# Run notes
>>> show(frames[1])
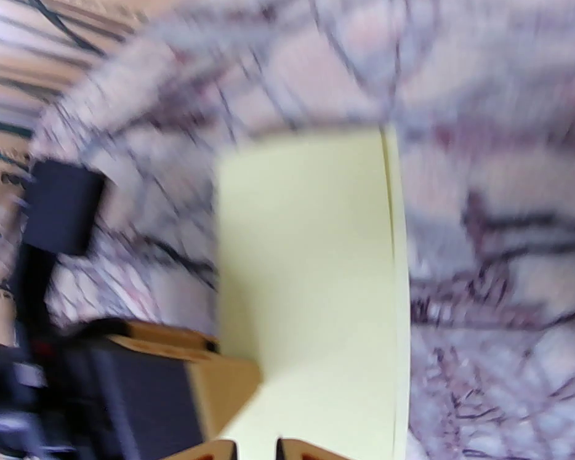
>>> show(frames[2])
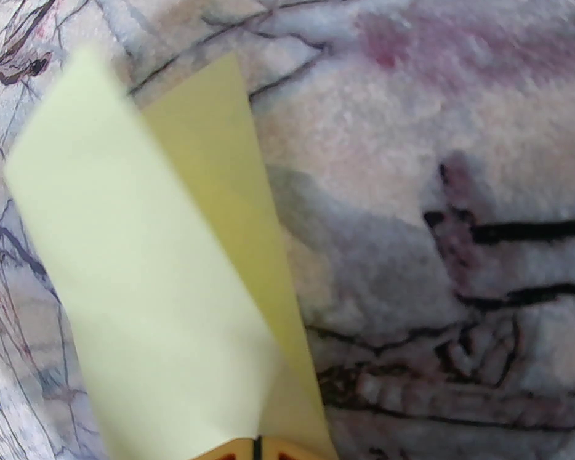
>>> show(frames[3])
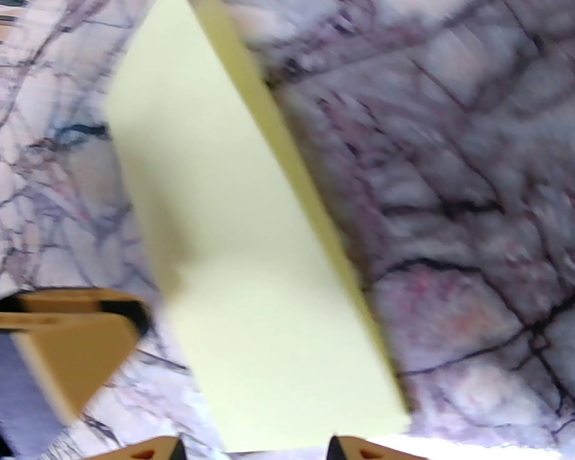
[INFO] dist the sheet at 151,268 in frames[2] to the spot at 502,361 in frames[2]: 0.091 m
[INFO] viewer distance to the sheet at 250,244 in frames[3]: 0.158 m
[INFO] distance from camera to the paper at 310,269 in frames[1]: 0.191 m
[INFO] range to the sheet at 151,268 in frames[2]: 0.111 m
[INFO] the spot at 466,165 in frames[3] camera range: 0.110 m
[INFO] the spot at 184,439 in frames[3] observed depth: 0.201 m
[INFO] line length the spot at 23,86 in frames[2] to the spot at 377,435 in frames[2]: 0.212 m
